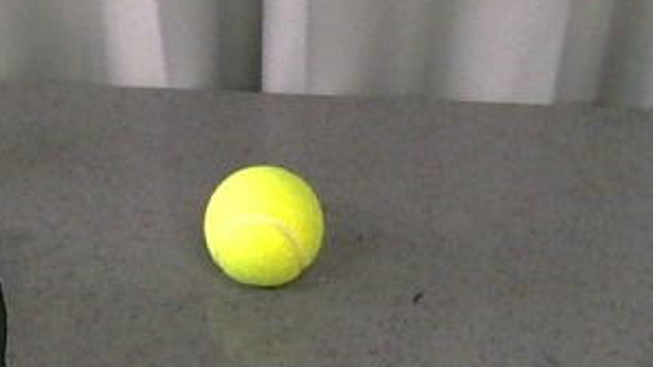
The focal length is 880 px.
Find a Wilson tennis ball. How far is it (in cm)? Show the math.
Pixel: (262, 212)
Endpoints: (264, 165), (264, 284)
Apparent span = 284 - 165 = 119 px
Real span ≈ 6.7 cm
Depth = focal length · real span / apparent span = 880 · 6.7 / 119 = 49.5 cm
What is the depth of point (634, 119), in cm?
69.5
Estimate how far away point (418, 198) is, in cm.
59.4
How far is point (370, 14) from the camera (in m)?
0.686
